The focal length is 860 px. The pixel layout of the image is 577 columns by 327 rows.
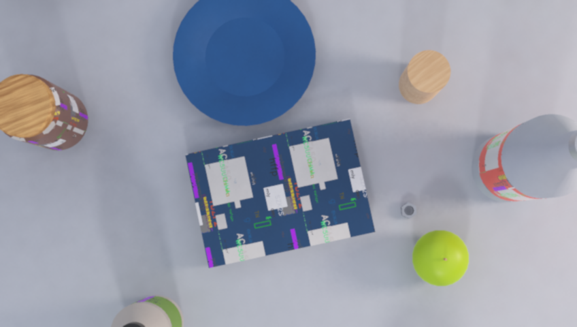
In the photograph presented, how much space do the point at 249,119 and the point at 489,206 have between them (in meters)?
0.287

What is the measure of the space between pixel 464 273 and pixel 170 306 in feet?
1.045

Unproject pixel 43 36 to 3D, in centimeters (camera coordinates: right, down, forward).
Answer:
(-28.2, -14.6, 99.0)

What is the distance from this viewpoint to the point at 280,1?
97.1 cm

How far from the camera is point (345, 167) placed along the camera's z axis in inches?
37.30

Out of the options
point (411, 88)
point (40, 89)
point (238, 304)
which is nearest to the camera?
point (40, 89)

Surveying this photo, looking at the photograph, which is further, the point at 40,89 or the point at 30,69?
the point at 30,69

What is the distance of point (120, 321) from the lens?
0.857 m

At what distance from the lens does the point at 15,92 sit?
0.848 m

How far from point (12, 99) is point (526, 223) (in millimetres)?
566

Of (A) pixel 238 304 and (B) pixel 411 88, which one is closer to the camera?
(B) pixel 411 88

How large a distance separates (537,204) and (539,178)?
8.47 inches

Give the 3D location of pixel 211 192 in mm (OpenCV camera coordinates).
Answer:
(-85, 32, 949)

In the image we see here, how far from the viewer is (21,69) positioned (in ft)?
3.240

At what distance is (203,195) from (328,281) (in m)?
0.169

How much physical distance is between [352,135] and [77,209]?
322mm

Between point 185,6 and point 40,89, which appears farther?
point 185,6

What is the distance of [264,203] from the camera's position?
947 mm

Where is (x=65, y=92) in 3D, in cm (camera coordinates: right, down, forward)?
(-23.6, -7.5, 91.3)

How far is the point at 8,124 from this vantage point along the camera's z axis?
0.846 meters

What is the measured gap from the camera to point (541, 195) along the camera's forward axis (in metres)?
0.782

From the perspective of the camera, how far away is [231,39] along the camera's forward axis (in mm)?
981

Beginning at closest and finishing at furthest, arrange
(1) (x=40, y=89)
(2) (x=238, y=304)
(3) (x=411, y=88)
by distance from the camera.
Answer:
(1) (x=40, y=89) < (3) (x=411, y=88) < (2) (x=238, y=304)
